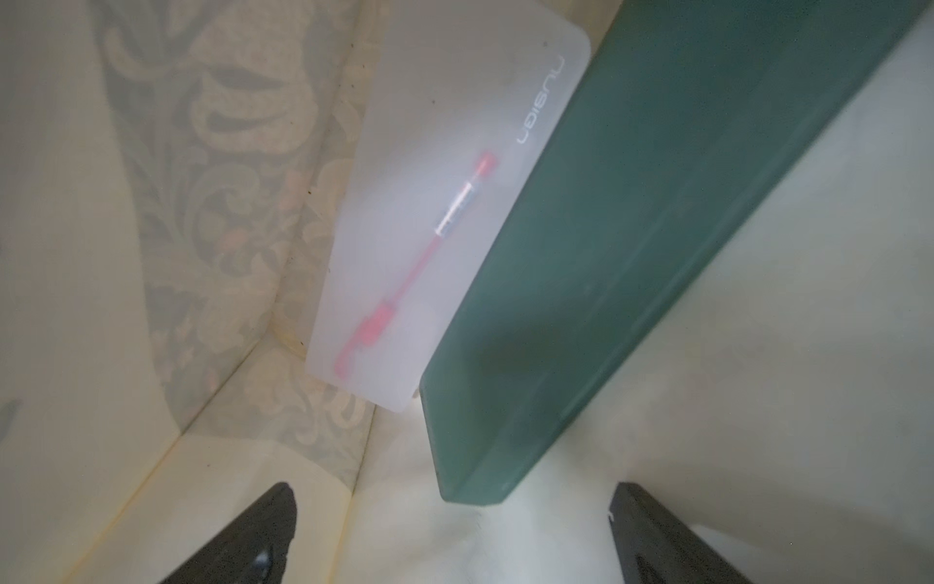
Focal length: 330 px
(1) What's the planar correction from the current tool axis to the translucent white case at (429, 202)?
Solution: 12 mm to the left, then 62 mm up
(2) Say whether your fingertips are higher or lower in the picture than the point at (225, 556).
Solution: higher
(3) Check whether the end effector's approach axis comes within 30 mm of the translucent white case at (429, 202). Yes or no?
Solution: no
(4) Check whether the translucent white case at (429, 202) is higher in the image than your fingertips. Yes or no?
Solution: yes
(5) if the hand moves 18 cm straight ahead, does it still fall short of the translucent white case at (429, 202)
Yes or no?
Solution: no
